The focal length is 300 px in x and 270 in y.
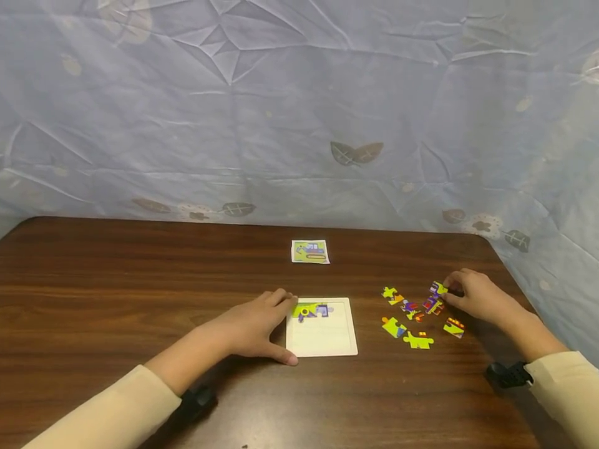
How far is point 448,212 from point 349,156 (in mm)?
289

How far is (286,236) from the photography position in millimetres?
656

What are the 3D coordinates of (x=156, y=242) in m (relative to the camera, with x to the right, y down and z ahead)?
(-0.288, 0.041, 0.637)

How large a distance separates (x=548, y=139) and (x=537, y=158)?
0.152 feet

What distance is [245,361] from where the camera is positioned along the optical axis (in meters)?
0.437

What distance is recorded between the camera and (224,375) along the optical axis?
0.420 metres

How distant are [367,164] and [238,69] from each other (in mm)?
260

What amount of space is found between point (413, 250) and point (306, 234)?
0.785 feet

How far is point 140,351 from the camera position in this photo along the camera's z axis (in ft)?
1.499

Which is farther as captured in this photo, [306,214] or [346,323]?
[306,214]

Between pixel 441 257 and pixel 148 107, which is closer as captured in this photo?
pixel 148 107

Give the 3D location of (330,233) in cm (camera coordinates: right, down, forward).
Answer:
(7.0, 2.1, 68.0)

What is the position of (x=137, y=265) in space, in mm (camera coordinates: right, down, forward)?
(-303, 85, 594)

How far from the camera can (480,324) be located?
0.511m

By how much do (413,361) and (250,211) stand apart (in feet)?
1.378

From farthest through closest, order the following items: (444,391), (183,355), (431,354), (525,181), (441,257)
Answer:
(441,257)
(525,181)
(431,354)
(444,391)
(183,355)

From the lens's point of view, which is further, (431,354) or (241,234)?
(241,234)

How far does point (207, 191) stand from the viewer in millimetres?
581

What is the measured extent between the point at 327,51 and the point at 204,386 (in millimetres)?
495

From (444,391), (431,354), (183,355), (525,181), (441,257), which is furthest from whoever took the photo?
(441,257)

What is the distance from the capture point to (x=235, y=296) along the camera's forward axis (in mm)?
535

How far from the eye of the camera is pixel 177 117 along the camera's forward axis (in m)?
0.457

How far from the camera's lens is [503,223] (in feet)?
2.029
